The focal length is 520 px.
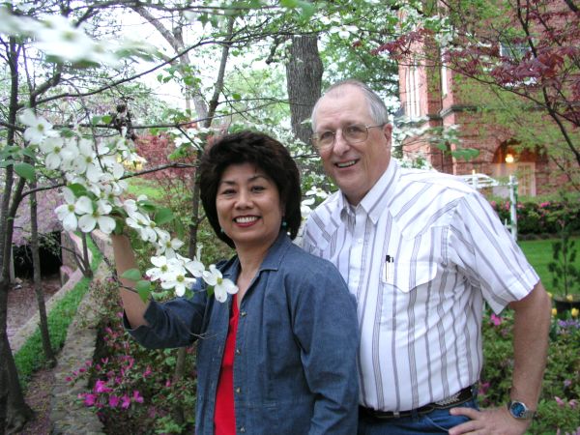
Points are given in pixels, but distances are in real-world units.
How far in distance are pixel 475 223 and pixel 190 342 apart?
43.2 inches

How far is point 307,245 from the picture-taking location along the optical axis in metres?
2.02

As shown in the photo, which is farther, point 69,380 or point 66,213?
point 69,380

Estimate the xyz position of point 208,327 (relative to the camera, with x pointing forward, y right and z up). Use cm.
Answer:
(183, -29, -38)

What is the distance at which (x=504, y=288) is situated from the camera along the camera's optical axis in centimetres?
160

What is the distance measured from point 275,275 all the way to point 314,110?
2.11ft

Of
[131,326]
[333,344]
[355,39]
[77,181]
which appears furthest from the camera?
[355,39]

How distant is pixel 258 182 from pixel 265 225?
0.15 metres

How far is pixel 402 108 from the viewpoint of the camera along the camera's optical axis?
12.9 metres

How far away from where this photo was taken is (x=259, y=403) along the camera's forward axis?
1.59 m

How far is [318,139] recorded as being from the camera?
1.91 meters

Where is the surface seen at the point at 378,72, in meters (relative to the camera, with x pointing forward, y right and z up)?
(25.59, 4.32, 7.05)

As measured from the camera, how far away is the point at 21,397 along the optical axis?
3.86m

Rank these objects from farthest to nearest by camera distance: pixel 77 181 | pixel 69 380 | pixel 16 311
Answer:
pixel 16 311 → pixel 69 380 → pixel 77 181

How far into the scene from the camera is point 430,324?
5.30 ft

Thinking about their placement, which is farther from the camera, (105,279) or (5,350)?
(105,279)

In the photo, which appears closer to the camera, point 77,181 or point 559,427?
point 77,181

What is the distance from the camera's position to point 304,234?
206cm

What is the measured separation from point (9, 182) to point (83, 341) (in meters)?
2.26

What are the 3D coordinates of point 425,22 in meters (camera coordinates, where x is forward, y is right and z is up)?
(4.50, 1.17, 1.67)

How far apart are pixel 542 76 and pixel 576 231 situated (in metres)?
12.6

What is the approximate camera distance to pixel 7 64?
282 centimetres

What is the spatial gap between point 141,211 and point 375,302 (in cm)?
77
